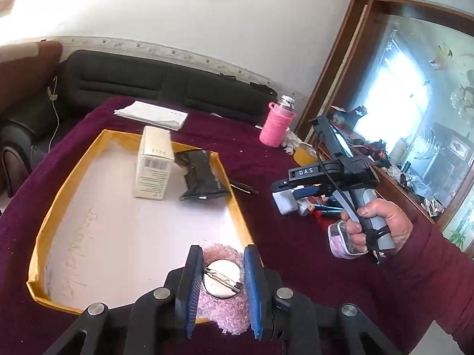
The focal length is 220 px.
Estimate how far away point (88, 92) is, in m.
1.138
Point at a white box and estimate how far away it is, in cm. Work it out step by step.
Position in the image: (156, 157)
Endpoints: (136, 160), (171, 166)
Size in pixels = √((171 − 136)² + (166 − 160)²) = 36 px
True size ≈ 4.6 cm
Depth = focal length × true size ÷ size in pixels = 220 × 4.6 ÷ 36 = 28.1 cm
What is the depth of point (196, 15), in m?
1.231
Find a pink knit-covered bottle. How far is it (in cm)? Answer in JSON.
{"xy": [282, 114], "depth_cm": 65.1}
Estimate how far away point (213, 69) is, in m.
1.549
